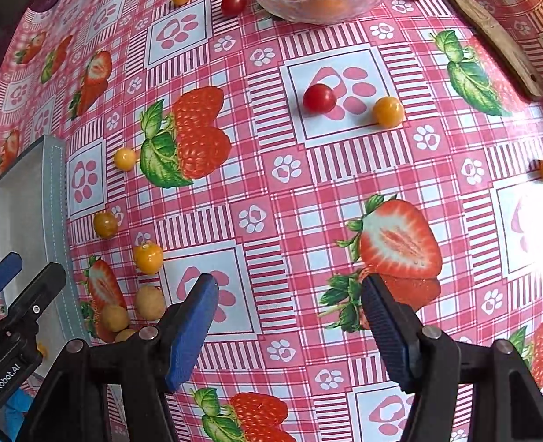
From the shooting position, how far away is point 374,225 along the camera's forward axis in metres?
0.160

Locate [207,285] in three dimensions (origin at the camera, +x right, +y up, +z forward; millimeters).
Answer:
(-26, -26, 107)

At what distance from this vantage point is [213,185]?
0.189 metres

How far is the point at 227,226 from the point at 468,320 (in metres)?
0.183

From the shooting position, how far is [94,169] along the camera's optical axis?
8.80 inches

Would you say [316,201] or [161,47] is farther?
[161,47]

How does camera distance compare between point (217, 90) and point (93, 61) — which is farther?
point (93, 61)

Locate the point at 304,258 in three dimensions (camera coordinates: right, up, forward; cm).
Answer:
(2.1, -2.4, 17.2)

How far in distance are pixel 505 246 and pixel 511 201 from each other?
33 mm

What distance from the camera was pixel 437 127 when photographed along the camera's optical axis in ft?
0.491

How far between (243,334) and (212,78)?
19.6cm

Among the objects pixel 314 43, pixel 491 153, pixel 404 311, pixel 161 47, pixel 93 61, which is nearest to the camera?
pixel 404 311

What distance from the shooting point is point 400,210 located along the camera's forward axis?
156 mm

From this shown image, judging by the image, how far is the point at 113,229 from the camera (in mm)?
203

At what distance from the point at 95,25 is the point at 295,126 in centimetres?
34.6

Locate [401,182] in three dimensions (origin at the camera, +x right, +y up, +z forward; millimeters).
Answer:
(82, 24, 156)

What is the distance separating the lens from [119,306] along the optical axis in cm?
20.1

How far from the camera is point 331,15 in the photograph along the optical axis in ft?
0.463

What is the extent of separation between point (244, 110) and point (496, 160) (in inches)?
7.36

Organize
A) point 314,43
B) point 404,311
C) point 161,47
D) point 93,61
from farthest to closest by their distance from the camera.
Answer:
point 93,61 > point 161,47 > point 314,43 > point 404,311

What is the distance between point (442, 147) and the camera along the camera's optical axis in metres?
0.149

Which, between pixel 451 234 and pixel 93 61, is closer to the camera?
pixel 451 234

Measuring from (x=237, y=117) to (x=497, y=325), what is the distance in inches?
9.69
